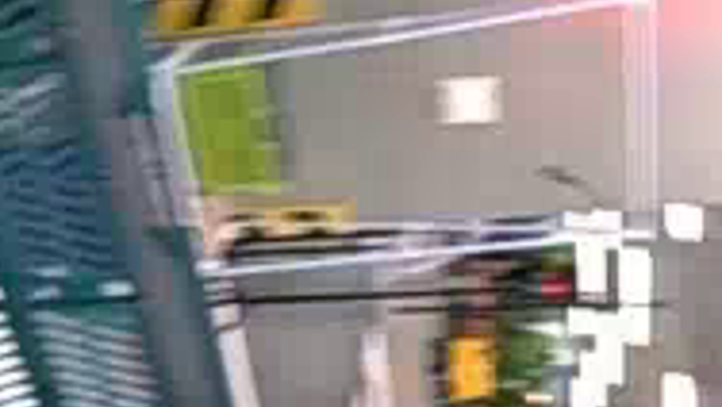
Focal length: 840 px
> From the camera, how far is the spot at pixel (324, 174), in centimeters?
239.9
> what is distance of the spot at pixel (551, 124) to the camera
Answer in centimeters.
223.4
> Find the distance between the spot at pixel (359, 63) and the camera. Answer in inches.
88.1
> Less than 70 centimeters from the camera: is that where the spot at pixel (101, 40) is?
Yes
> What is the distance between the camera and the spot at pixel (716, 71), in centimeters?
211.9
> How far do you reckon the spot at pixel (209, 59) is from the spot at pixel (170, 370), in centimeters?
153.1
